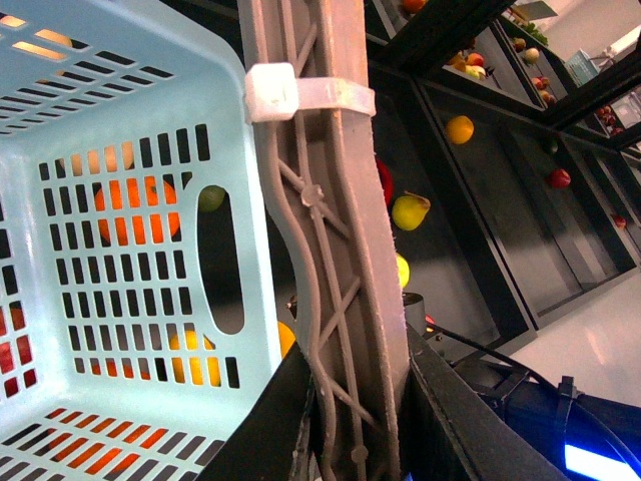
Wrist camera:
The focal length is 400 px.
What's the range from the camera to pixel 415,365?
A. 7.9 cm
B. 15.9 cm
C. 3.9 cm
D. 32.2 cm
A. 7.9 cm
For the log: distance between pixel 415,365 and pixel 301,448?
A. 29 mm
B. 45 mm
A. 29 mm
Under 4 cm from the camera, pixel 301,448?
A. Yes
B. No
B. No
